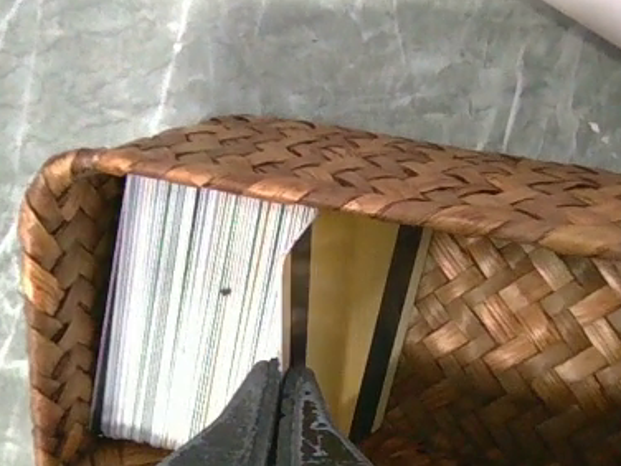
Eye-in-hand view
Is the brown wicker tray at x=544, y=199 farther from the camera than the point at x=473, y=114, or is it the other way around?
The point at x=473, y=114 is the farther one.
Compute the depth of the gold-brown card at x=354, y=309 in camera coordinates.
The depth is 182 millimeters.
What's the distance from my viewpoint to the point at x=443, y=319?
I'd say 217 millimeters.
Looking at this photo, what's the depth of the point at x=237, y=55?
That's 224 millimeters.
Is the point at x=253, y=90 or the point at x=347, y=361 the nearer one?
the point at x=347, y=361
